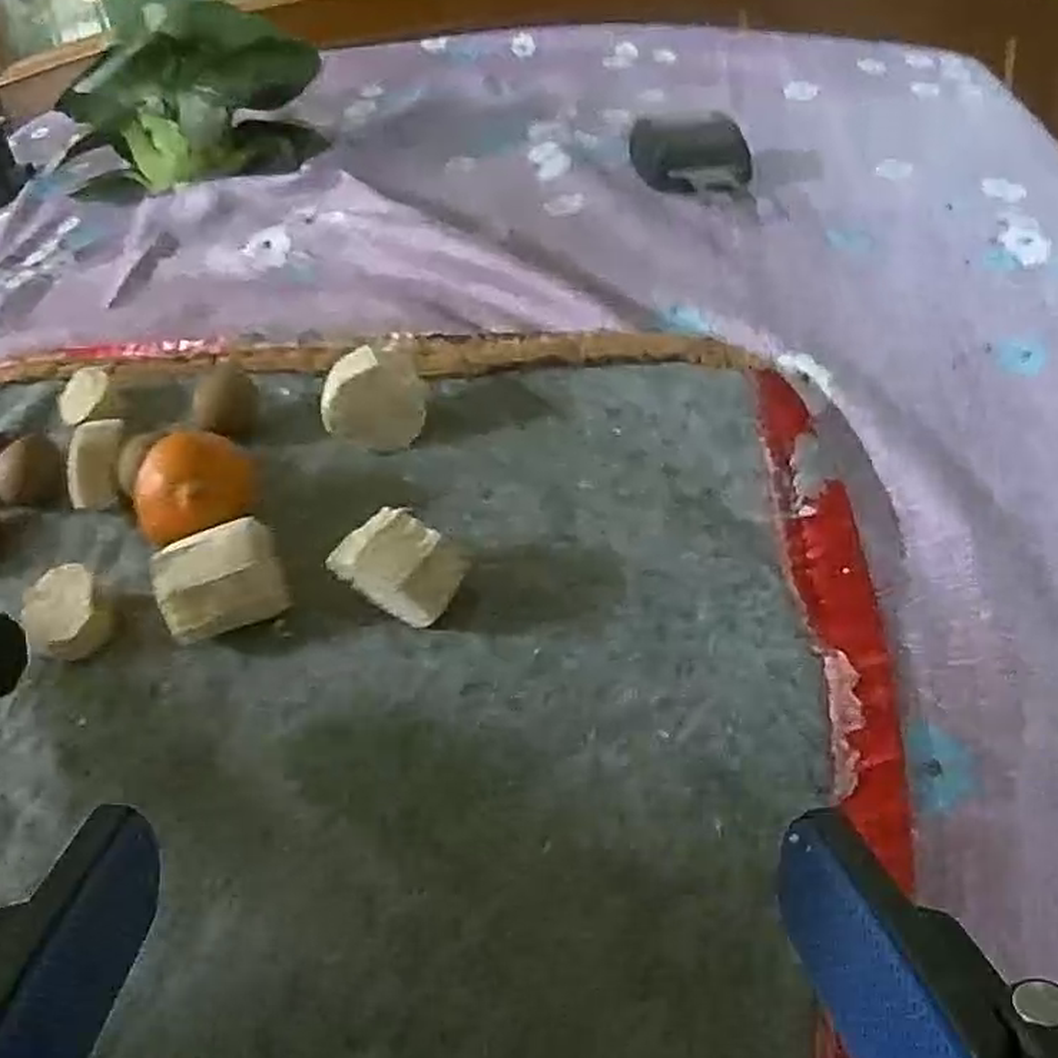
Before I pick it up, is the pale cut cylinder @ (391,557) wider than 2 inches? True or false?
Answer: False
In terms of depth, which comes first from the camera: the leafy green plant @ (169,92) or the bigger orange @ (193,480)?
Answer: bigger orange
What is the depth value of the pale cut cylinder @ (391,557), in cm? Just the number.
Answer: 19.8
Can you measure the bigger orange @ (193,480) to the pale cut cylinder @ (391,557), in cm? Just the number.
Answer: 6.4
